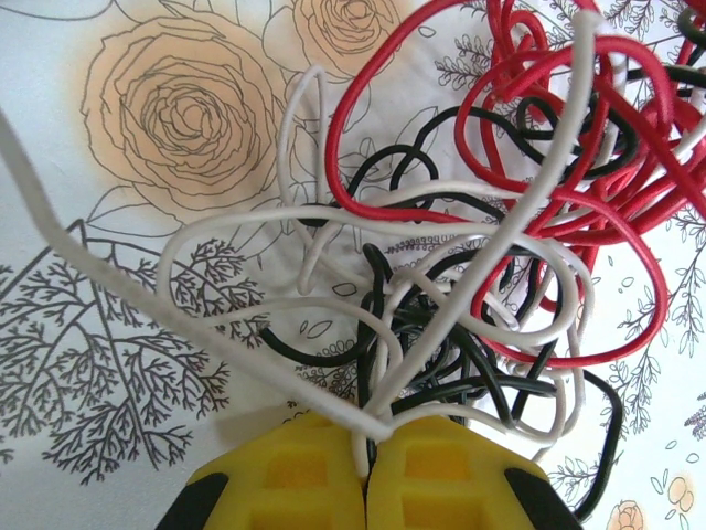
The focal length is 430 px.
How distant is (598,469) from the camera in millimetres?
111

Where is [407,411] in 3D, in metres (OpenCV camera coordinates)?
(0.009, 0.026, 0.078)

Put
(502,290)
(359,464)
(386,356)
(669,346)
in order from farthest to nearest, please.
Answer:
(669,346) > (502,290) > (386,356) > (359,464)

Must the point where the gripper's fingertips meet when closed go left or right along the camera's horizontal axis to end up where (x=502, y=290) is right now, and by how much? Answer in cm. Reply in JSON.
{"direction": "right", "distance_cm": 3.6}

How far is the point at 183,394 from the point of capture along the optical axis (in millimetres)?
82

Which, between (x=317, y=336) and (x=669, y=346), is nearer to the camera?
(x=317, y=336)

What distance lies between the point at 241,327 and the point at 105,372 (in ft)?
0.083

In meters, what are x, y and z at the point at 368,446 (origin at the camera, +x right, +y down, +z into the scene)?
(0.002, 0.030, 0.071)

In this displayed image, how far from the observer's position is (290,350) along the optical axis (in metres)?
0.089

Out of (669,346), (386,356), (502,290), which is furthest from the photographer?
(669,346)

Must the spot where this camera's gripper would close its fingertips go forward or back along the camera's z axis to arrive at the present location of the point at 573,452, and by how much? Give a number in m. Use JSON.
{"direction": "forward", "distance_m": 0.026}

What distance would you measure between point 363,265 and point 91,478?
66 millimetres

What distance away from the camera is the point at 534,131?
101 millimetres

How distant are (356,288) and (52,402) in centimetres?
6.1

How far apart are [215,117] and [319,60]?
1.05 inches

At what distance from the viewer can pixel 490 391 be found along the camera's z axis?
0.263ft

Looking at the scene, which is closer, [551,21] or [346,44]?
[346,44]

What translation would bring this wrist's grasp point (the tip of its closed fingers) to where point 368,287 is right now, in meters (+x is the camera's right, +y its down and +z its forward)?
(0.001, -0.029, 0.002)

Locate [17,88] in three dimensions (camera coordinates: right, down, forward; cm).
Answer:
(-5.8, -3.0, 7.3)

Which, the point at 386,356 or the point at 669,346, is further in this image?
the point at 669,346

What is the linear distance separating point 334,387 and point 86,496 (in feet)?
0.162

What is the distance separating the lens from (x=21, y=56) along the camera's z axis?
7.4 centimetres

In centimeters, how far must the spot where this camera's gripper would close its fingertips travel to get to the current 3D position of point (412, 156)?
6.1

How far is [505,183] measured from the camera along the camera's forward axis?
0.093 metres

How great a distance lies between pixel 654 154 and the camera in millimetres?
74

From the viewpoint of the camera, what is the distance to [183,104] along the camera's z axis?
3.27 inches
